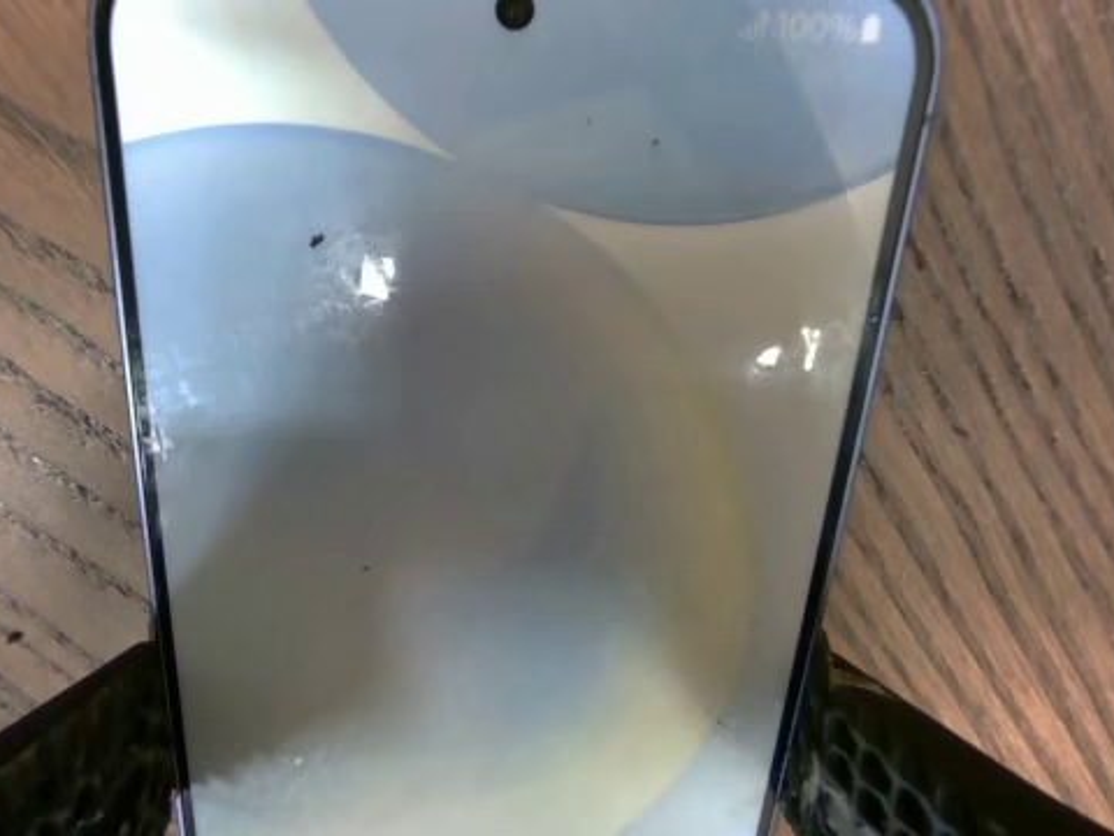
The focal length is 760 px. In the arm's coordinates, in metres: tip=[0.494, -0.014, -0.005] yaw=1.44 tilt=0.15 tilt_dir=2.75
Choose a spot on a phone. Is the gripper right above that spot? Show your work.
Phone: pixel (507, 221)
Going straight down, the gripper lands at: (488, 686)
Gap right in the image ~ 0.002 m
Gap up in the image ~ 0.057 m
Image right, in the arm's axes = (cos(yaw), sin(yaw)) = (cos(1.44), sin(1.44)) = (0.130, 0.991)
Image up, in the arm's axes = (-sin(yaw), cos(yaw)) = (-0.991, 0.130)
Move = gap right * image right + gap up * image up = 0.002 * (0.130, 0.991) + 0.057 * (-0.991, 0.130) = (-0.056, 0.009) m
New position = tip + move = (0.494, -0.014) + (-0.056, 0.009) = (0.438, -0.005) m
Distance to move = sqrt((-0.056)**2 + 0.009**2) = 0.057 m
Lined up (within 0.02 m)? 0.057 >= 0.02, so no
